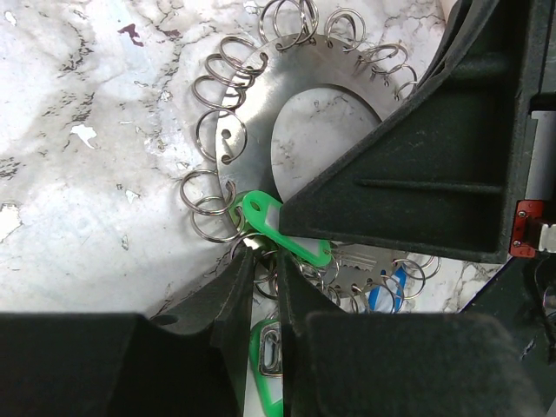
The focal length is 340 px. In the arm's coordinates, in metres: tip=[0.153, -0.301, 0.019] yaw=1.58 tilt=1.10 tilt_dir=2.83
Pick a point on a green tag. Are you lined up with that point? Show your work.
Green tag: pixel (261, 208)
Going straight down, the gripper lands at: (262, 255)
Offset right in the image ≈ -0.006 m
Offset up in the image ≈ 0.019 m
Image right, in the arm's axes = (cos(yaw), sin(yaw)) = (cos(1.58), sin(1.58)) = (-0.009, 1.000)
Image up, in the arm's axes = (-sin(yaw), cos(yaw)) = (-1.000, -0.009)
Move = offset right · image right + offset up · image up = -0.006 · (-0.009, 1.000) + 0.019 · (-1.000, -0.009) = (-0.019, -0.006) m
Goal = tip + move = (0.153, -0.301) + (-0.019, -0.006) = (0.134, -0.307) m
Length of the move = √((-0.019)² + (-0.006)²) = 0.01992 m
Lined up (within 0.02 m)? 0.01992 < 0.02, so yes
